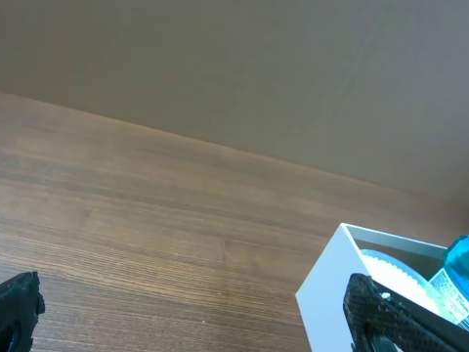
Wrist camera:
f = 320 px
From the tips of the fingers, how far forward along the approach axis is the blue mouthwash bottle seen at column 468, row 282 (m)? 0.12
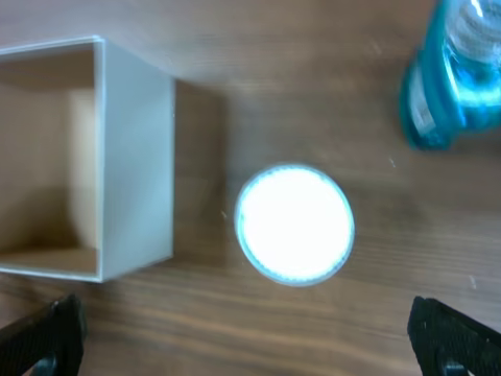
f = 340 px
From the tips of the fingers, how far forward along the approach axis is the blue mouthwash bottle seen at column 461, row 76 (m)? 0.10
